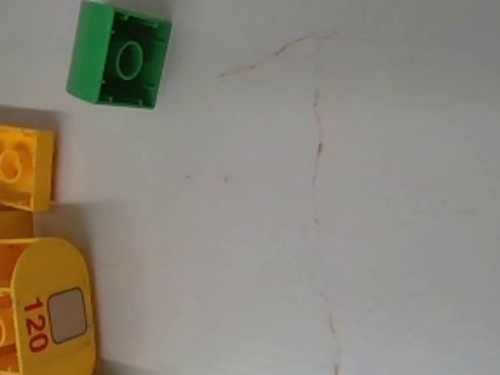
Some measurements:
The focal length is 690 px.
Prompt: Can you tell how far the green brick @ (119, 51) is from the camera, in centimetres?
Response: 22.8 cm.

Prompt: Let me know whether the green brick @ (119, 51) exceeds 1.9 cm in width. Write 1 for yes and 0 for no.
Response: 1

